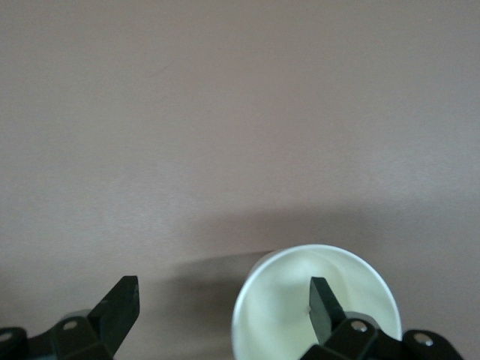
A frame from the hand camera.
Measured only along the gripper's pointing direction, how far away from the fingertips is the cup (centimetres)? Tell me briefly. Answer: Approx. 2.6 centimeters.
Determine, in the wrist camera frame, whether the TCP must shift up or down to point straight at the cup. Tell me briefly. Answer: Shift down.
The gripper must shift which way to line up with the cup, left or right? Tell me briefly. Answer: The answer is right.
